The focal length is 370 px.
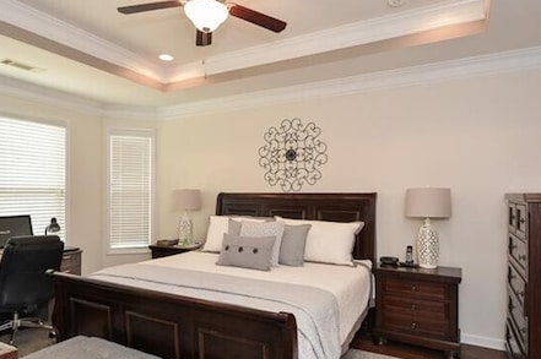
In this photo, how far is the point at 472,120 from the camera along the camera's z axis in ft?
12.1

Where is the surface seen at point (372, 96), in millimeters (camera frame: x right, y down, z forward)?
(1103, -901, 4148)

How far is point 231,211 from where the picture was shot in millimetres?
4746

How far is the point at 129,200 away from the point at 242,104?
221 centimetres

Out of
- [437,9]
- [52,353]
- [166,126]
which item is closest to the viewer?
[52,353]

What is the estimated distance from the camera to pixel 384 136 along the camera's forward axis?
407cm

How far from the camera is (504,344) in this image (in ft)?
11.0

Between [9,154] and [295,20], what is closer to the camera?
[295,20]

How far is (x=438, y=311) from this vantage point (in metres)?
3.31

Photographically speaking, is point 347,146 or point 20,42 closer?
point 20,42

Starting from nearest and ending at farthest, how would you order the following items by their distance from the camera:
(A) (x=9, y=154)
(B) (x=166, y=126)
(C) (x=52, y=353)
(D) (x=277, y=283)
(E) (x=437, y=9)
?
(C) (x=52, y=353) → (D) (x=277, y=283) → (E) (x=437, y=9) → (A) (x=9, y=154) → (B) (x=166, y=126)

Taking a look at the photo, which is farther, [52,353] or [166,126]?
[166,126]

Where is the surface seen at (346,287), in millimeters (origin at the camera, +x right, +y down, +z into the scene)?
(583, 838, 2833)

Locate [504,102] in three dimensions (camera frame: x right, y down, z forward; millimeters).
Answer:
(2162, -706, 3573)

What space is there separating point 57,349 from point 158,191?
3.52 meters

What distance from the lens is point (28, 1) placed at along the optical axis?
2956 mm

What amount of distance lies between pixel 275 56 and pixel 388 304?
105 inches

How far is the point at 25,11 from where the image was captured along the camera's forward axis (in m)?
3.04

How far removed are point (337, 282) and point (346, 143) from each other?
188 centimetres

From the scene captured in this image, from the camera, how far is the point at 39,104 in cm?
449

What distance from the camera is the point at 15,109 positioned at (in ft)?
13.9

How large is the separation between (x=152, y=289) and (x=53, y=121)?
3313 mm

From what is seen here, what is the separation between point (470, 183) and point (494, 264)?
0.79 metres
